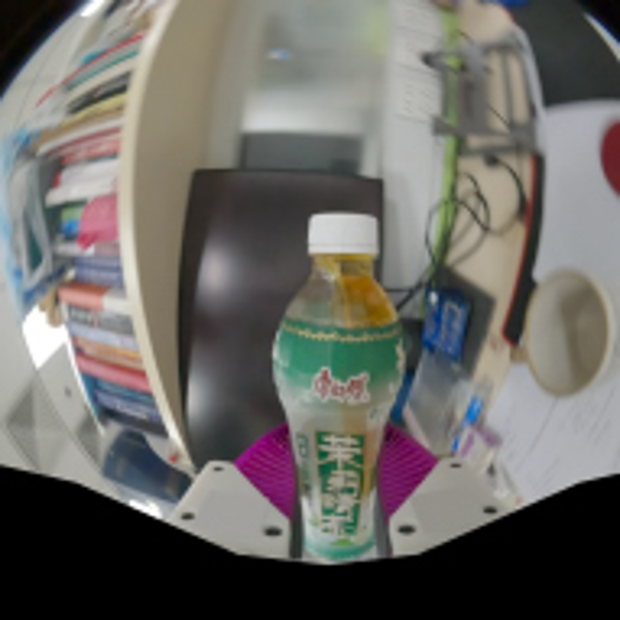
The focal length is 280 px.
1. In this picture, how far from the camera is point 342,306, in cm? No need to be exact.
~10 centimeters
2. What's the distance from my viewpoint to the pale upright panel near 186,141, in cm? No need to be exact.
~35 centimeters
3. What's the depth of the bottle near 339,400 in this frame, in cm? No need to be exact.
~10 centimeters
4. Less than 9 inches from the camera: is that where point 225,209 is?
no
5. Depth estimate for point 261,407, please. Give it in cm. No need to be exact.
~45 centimeters
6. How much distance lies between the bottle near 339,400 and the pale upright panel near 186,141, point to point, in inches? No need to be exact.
~17 inches
